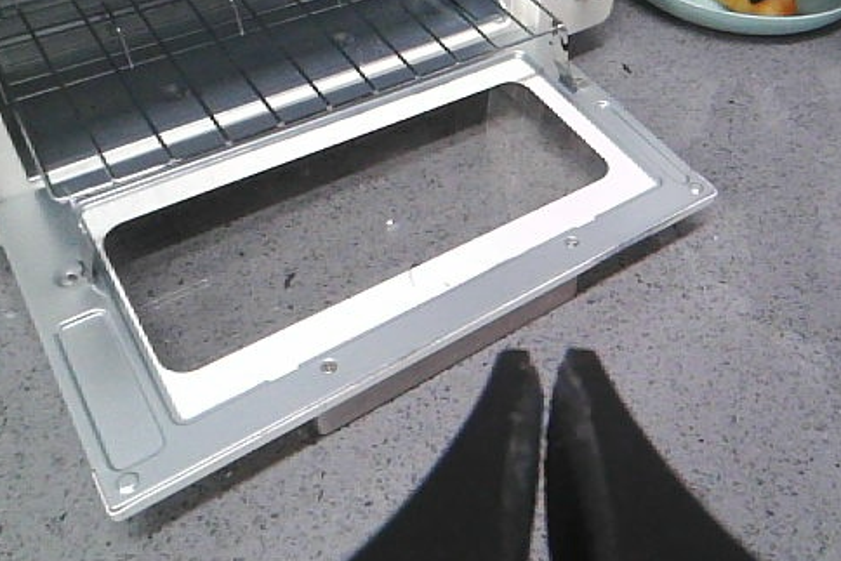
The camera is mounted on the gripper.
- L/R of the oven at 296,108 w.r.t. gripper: Left
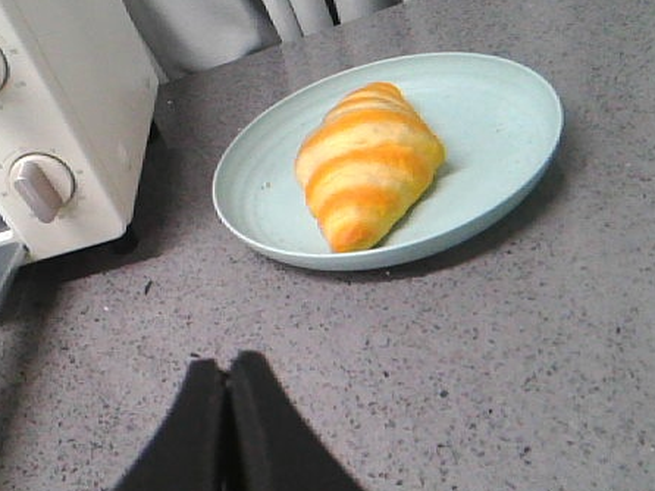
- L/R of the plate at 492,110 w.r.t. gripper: Right
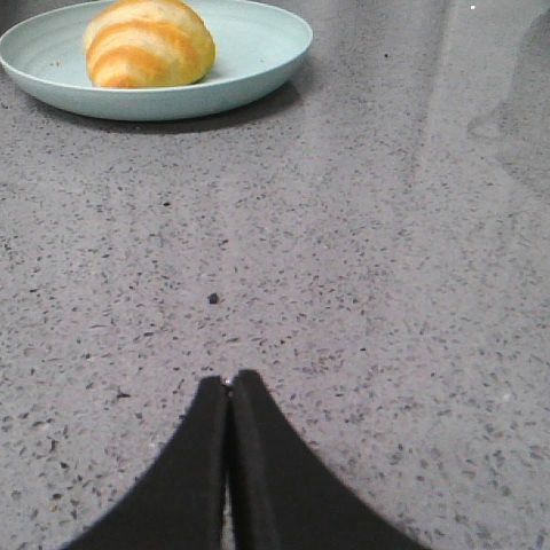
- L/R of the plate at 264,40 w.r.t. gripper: Right
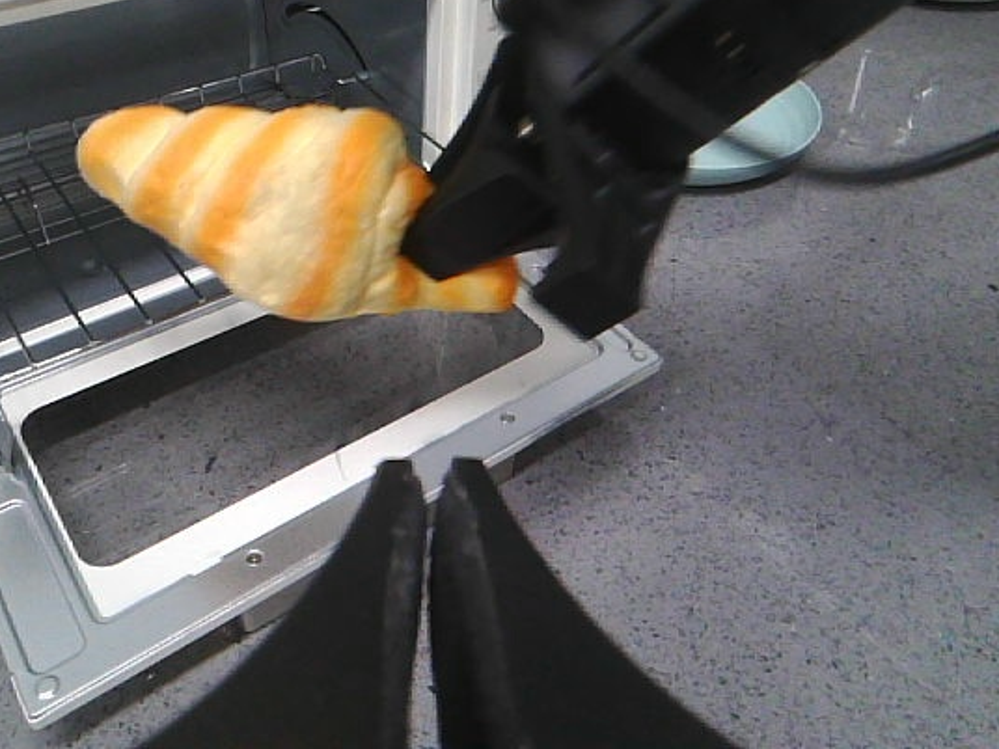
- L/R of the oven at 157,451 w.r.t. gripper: Left
